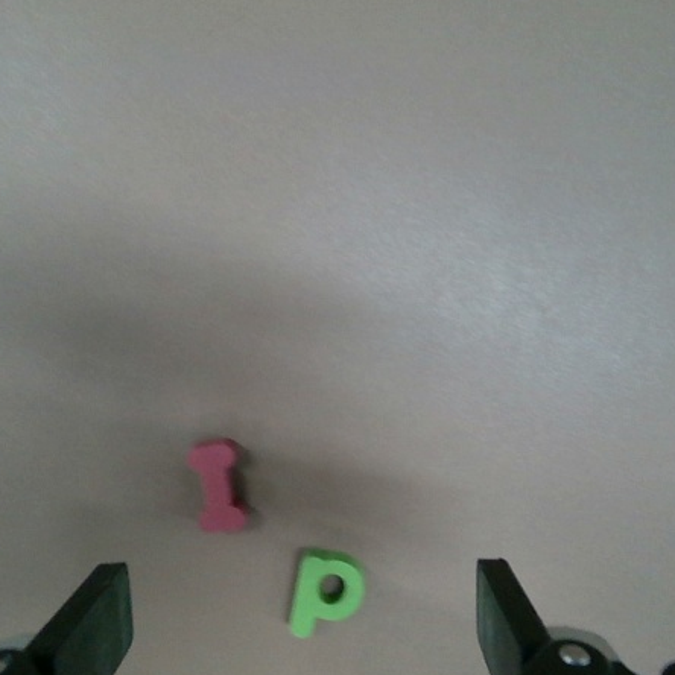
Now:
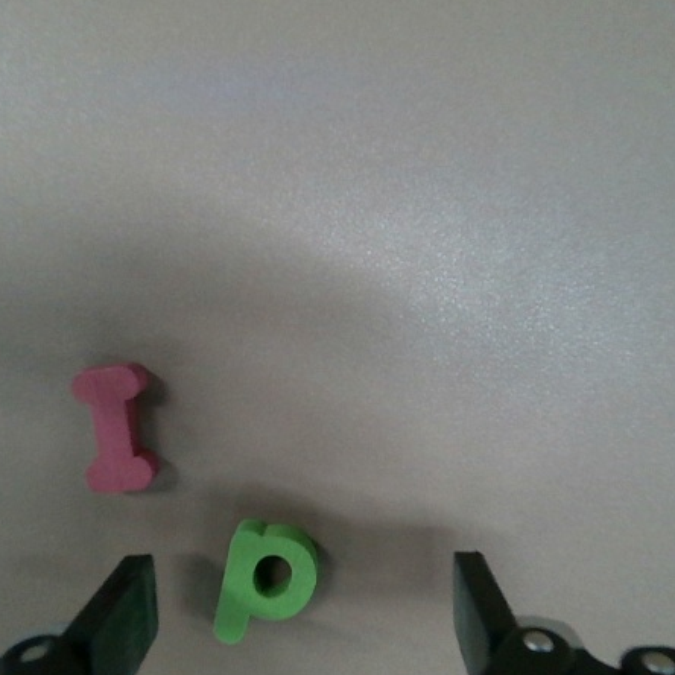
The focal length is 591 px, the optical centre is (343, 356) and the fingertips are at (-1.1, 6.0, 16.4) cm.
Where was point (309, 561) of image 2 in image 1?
[358, 578]
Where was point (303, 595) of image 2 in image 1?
[354, 602]
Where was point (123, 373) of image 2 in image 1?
[222, 448]
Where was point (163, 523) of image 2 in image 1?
[254, 554]
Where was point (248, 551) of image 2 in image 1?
[313, 571]
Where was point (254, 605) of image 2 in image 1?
[319, 610]
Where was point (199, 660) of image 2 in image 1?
[282, 652]
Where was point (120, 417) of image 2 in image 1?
[221, 479]
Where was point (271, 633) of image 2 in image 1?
[334, 629]
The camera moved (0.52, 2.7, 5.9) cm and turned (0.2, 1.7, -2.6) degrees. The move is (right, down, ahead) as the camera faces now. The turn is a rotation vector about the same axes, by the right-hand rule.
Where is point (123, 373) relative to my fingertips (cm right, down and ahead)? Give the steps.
In image 1: (222, 448)
Lens distortion: small
With the camera's turn undone = (222, 448) rotated by (-0.2, -1.7, 2.6) degrees = (199, 445)
Shift in x = 199 − 123 = 76 px
Pixels from centre = 199 − 343 = -144 px
Depth = (focal length × move right − pixels from centre × move ahead) ÷ shift = (591 × 0.52 − (-144) × 5.9) ÷ 76 = (307.32 − (-849.6)) ÷ 76 = 1156.92 ÷ 76 = 15.2 cm
Right of the camera = (x − centre x) × depth ÷ focal length = (123 − 343) × 15.2 ÷ 591 = -5.7 cm
Down from the camera = (y − centre y) × depth ÷ focal length = (373 − 356) × 15.2 ÷ 591 = 0.4 cm
Offset = (right, down, depth) − fingertips = (-5.7, 0.4, 15.2) − (-1.1, 6.0, 16.4) = (-4.6, -5.6, -1.2) cm
Between the fingers? no
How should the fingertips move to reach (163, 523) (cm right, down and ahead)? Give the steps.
In image 1: (254, 554)
Lens distortion: small
With the camera's turn undone = (254, 554) rotated by (-0.2, -1.7, 2.6) degrees = (227, 553)
Shift in x = 227 − 163 = 64 px
Pixels from centre = 227 − 343 = -116 px
Depth = (focal length × move right − pixels from centre × move ahead) ÷ shift = (591 × 0.52 − (-116) × 5.9) ÷ 64 = (307.32 − (-684.4)) ÷ 64 = 991.72 ÷ 64 = 15.5 cm
Right of the camera = (x − centre x) × depth ÷ focal length = (163 − 343) × 15.5 ÷ 591 = -4.7 cm
Down from the camera = (y − centre y) × depth ÷ focal length = (523 − 356) × 15.5 ÷ 591 = 4.4 cm
Offset = (right, down, depth) − fingertips = (-4.7, 4.4, 15.5) − (-1.1, 6.0, 16.4) = (-3.6, -1.6, -0.9) cm
Between the fingers? maybe
